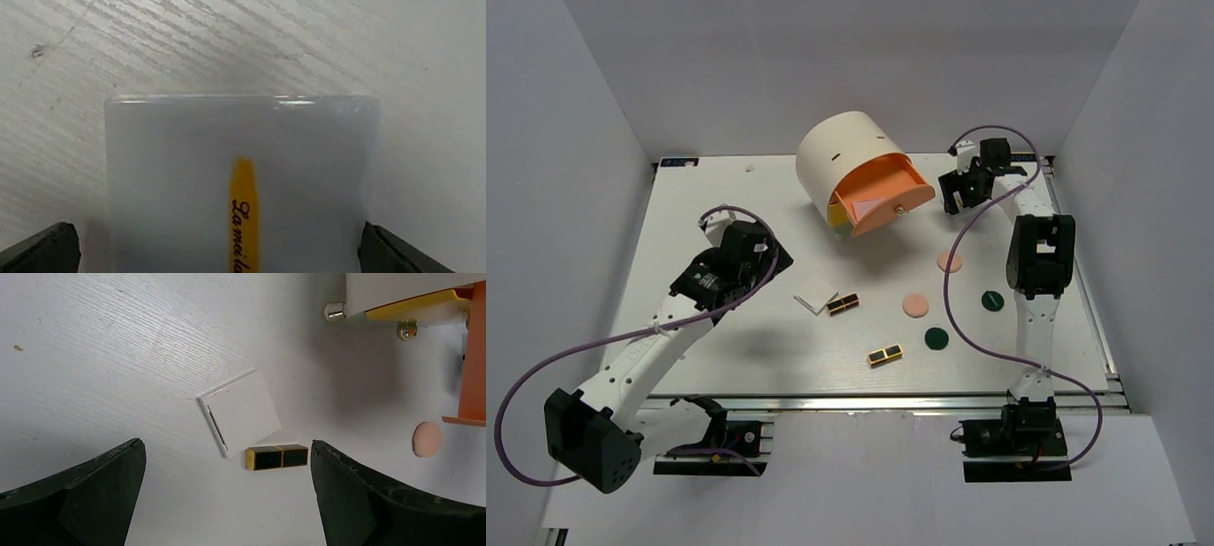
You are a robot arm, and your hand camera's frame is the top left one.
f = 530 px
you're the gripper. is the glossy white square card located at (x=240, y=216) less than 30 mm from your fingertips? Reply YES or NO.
YES
